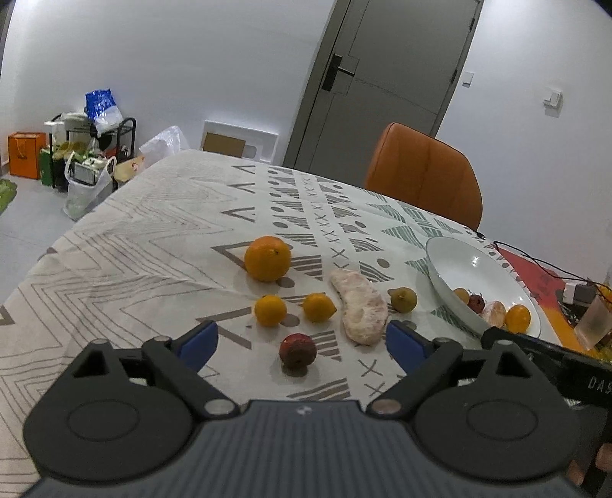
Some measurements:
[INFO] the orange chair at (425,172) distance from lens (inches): 33.4
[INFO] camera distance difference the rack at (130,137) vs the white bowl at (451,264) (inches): 42.9
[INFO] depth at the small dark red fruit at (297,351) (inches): 7.5
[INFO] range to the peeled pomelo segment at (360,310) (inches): 9.9
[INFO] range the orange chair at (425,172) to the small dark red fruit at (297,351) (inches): 33.2
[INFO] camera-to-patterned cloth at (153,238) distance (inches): 10.2
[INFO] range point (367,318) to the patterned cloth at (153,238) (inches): 8.7
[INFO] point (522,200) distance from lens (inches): 37.5
